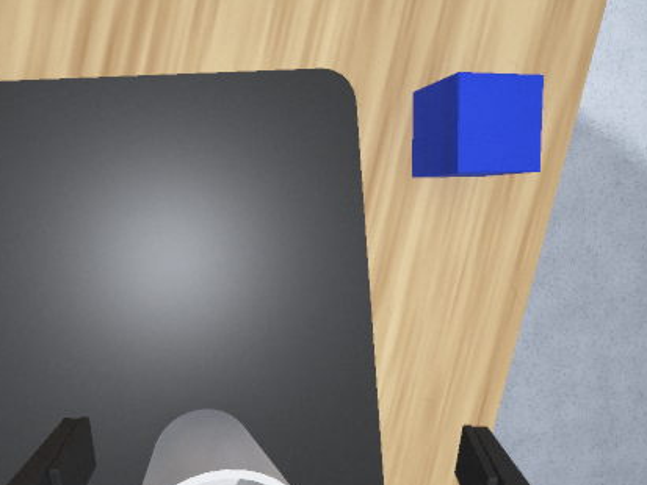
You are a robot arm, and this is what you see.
camera to the surface at [90, 316] distance pls
Round it. Approximately 21 cm.
camera to the surface at [597, 179] distance pls
Round it. Approximately 105 cm.
camera to the surface at [547, 74] distance pls
Round it. Approximately 27 cm.
camera to the surface at [581, 224] distance pls
Round it. Approximately 104 cm.
